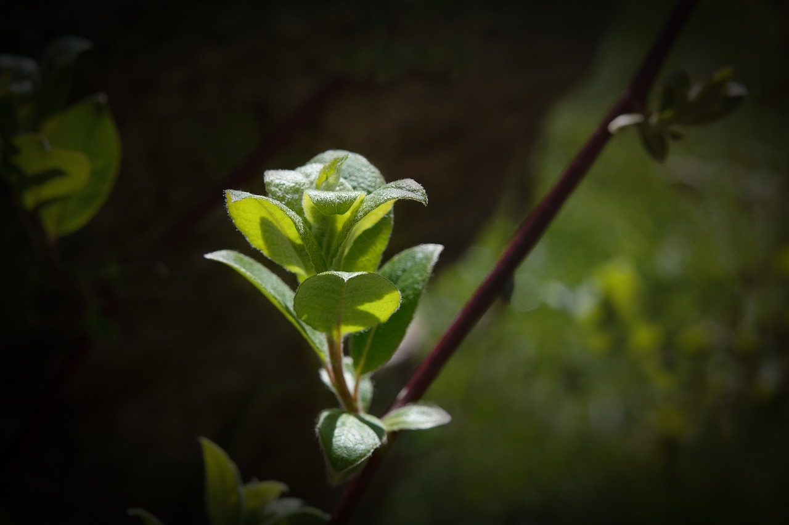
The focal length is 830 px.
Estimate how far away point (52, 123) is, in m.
0.182
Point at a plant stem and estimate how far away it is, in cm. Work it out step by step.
Location: (340, 373)
Endpoints: (330, 335), (349, 412)
Size in the image = √((349 − 330)² + (412 − 335)²) = 79 px
Physical size ≈ 1.3 cm
Distance = focal length × physical size ÷ size in the image = 830 × 1.3 ÷ 79 = 13.7 cm
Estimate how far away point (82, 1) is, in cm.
22.6
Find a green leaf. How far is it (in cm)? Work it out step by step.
Location: (99, 151)
Endpoints: (81, 227), (90, 98)
Size in the image = √((90 − 81)² + (227 − 98)²) = 129 px
Physical size ≈ 2.9 cm
Distance = focal length × physical size ÷ size in the image = 830 × 2.9 ÷ 129 = 18.7 cm
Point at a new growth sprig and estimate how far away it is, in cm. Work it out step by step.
Location: (340, 287)
Endpoints: (312, 159), (375, 448)
Size in the image = √((375 − 312)² + (448 − 159)²) = 296 px
Physical size ≈ 4.7 cm
Distance = focal length × physical size ÷ size in the image = 830 × 4.7 ÷ 296 = 13.2 cm
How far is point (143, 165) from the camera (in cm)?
24.2
